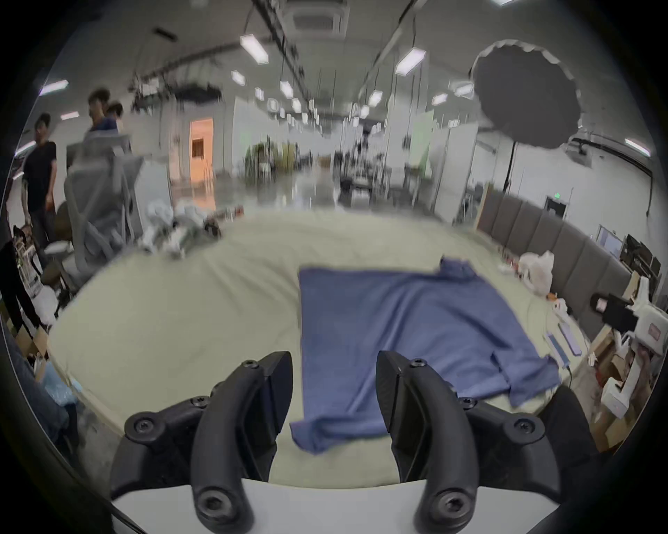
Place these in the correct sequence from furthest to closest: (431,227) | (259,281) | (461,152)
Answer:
(461,152)
(431,227)
(259,281)

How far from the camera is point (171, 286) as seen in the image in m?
0.41

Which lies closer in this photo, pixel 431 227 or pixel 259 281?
pixel 259 281

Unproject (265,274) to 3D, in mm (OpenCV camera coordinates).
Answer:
(-183, 20, 505)

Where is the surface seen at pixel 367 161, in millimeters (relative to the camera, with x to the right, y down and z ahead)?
(705, -2247, 3782)

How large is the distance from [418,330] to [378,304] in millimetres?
112

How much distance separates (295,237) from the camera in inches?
28.45

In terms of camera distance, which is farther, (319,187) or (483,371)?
(319,187)

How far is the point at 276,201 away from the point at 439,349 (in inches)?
133.68

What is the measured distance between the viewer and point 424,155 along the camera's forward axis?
3.24 meters

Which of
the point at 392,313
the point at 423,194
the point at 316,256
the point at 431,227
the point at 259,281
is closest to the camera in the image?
the point at 392,313

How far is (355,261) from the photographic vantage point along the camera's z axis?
0.61 m

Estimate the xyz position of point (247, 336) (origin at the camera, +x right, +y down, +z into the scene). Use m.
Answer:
(-0.163, 0.130, 0.334)

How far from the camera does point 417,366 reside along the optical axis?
0.08 meters

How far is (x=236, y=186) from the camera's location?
14.197ft

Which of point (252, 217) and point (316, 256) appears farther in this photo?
point (252, 217)

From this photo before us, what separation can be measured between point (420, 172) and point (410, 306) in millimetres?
3883

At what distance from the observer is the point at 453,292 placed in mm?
519

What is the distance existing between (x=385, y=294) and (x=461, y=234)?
34.58 inches

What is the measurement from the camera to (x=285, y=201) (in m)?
3.23

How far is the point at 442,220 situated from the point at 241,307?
346.3 centimetres

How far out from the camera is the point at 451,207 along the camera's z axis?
8.950ft

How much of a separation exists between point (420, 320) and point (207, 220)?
780 millimetres
